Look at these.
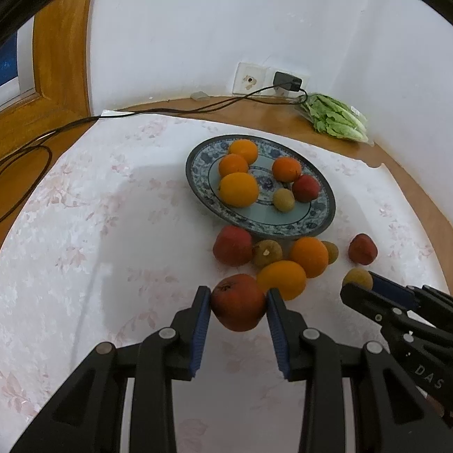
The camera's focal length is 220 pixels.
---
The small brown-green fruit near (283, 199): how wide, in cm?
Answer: 2.3
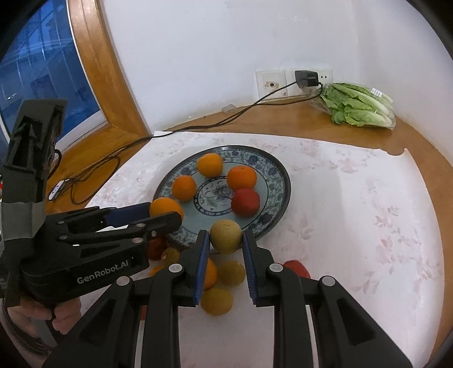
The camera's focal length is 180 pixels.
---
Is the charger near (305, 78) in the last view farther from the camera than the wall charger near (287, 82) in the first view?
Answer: no
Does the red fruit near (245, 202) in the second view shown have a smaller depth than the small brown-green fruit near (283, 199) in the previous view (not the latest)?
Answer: yes
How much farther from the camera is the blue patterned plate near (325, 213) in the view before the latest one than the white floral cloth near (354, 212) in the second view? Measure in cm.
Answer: 6.2
